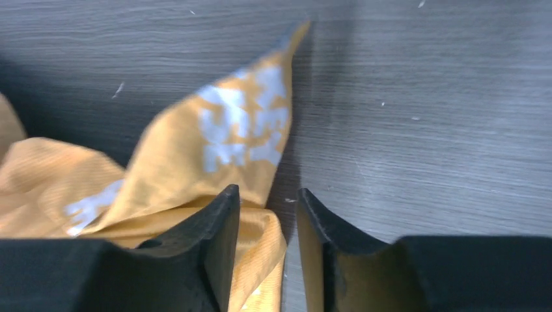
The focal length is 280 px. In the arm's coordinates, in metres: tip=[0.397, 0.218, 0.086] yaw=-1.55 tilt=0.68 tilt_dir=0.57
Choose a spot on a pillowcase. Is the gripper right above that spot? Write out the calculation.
Pillowcase: pixel (214, 143)
Where the gripper would land: (306, 156)
Gap right in the picture ≈ -0.042 m
Gap up in the picture ≈ 0.020 m
Picture right, in the arm's axes = (cos(yaw), sin(yaw)) = (cos(-1.55), sin(-1.55)) = (0.021, -1.000)
Picture up, in the arm's axes = (-sin(yaw), cos(yaw)) = (1.000, 0.021)
Move = gap right × picture right + gap up × picture up = -0.042 × (0.021, -1.000) + 0.020 × (1.000, 0.021) = (0.019, 0.042) m
Target = tip + move = (0.397, 0.218) + (0.019, 0.042) = (0.416, 0.260) m
Length of the move = √(0.019² + 0.042²) = 0.046 m
Lined up (within 0.02 m)? 0.046 ≥ 0.02, so no
